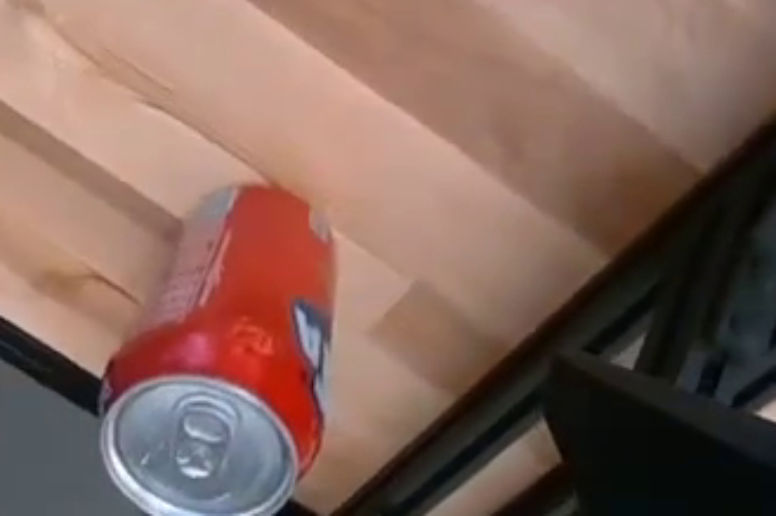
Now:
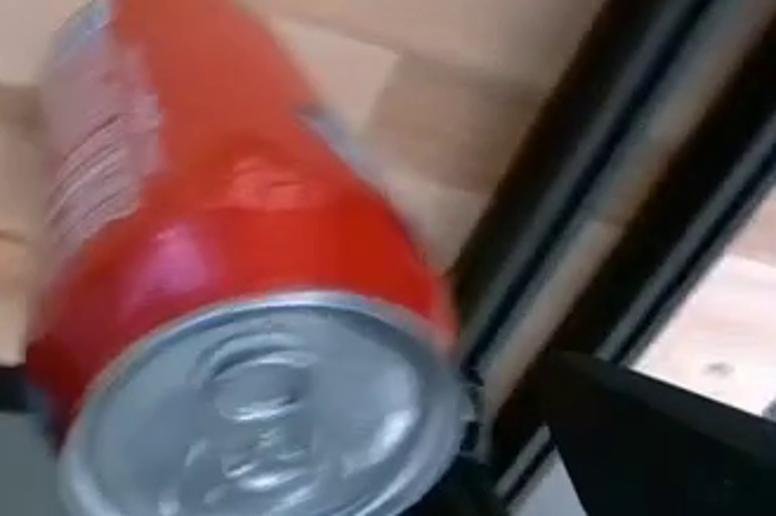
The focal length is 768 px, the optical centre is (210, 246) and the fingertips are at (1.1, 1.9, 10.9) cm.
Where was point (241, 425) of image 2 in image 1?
[191, 437]
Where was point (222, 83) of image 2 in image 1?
[262, 273]
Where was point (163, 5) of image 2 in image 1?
[256, 215]
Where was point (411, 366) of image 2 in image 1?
[280, 448]
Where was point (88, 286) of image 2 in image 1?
[151, 343]
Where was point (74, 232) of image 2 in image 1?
[158, 316]
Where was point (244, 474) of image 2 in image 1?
[183, 463]
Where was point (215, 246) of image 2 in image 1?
[213, 351]
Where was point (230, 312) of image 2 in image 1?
[208, 383]
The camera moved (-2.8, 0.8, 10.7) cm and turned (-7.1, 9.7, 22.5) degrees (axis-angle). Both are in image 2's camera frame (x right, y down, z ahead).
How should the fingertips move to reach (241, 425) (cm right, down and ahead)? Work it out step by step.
Match in image 1: (191, 437)
Lens distortion: small
Without the rotation = (191, 437) rotated by (7.1, -9.7, -22.5) degrees = (120, 360)
Shift in x = 120 - 241 = -121 px
Pixels from centre = 120 - 210 = -90 px
Depth = (focal length × move right - pixels from centre × move ahead) / shift = (768 × (-2.8) - (-90) × 10.7) / (-121) = (-2150.4 - (-963)) / (-121) = -1187.4 / (-121) = 9.8 cm
Right of the camera = (x - centre x) × depth / focal length = (241 - 210) × 9.8 / 768 = 0.4 cm
Down from the camera = (y - centre y) × depth / focal length = (425 - 246) × 9.8 / 768 = 2.3 cm
Offset = (right, down, depth) - fingertips = (0.4, 2.3, 9.8) - (1.1, 1.9, 10.9) = (-0.7, 0.4, -1.1) cm
Between the fingers? yes
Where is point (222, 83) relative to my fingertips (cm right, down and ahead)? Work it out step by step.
Match in image 1: (262, 273)
Lens distortion: small
Without the rotation = (262, 273) rotated by (7.1, -9.7, -22.5) degrees = (123, 183)
Shift in y = 183 - 83 = 100 px
Pixels from centre = 183 - 246 = -63 px
Depth = (focal length × move down - pixels from centre × move ahead) / shift = (768 × 0.8 - (-63) × 10.7) / 100 = (614.4 - (-674.1)) / 100 = 1288.5 / 100 = 12.9 cm
Right of the camera = (x - centre x) × depth / focal length = (222 - 210) × 12.9 / 768 = 0.2 cm
Down from the camera = (y - centre y) × depth / focal length = (83 - 246) × 12.9 / 768 = -2.7 cm
Offset = (right, down, depth) - fingertips = (0.2, -2.7, 12.9) - (1.1, 1.9, 10.9) = (-0.9, -4.6, 2.0) cm
Between the fingers? no
